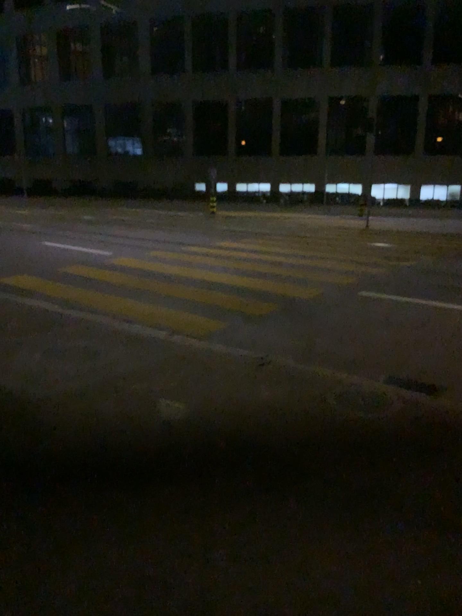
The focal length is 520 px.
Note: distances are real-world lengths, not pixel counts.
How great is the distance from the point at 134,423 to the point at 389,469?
1.55 m

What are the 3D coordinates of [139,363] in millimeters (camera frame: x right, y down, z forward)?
(-764, 525, 4371)

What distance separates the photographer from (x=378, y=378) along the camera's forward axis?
407 centimetres

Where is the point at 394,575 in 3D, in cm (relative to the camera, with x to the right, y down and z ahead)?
(63, 105, 198)

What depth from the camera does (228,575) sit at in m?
1.99

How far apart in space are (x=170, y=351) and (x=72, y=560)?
267 centimetres

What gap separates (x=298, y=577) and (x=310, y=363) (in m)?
2.53

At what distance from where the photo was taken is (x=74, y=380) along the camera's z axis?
13.1ft

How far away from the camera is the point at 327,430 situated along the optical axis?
3162mm

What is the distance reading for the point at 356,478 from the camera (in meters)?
2.62

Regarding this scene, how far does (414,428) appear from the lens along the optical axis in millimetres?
3170

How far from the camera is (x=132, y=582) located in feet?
6.41

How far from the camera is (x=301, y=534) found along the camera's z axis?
2.21 meters

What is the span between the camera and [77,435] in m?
3.12

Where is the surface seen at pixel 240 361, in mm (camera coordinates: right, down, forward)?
(91, 512, 4434)
